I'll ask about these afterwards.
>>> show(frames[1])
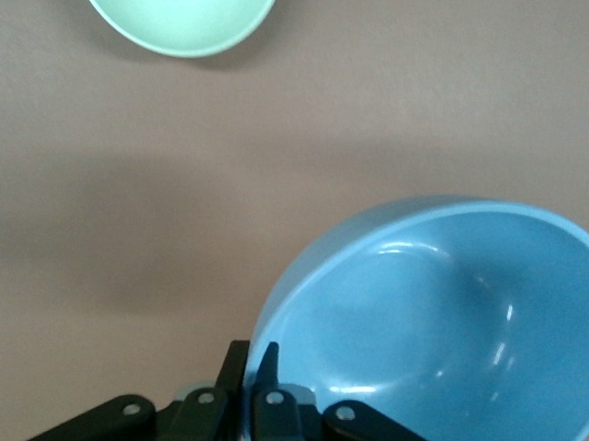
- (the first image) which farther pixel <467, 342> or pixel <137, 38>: pixel <137, 38>
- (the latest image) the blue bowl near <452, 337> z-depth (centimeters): 19.2
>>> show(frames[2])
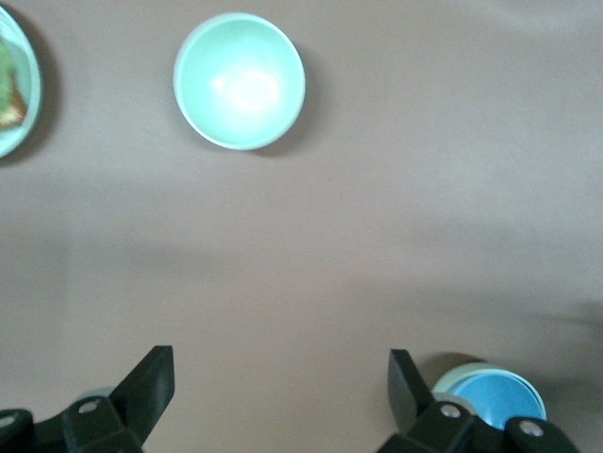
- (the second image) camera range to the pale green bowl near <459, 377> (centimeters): 42.2
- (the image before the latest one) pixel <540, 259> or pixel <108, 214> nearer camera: pixel <540, 259>
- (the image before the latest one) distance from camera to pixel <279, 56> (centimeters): 34.7
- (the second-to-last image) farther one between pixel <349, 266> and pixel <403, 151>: pixel <403, 151>
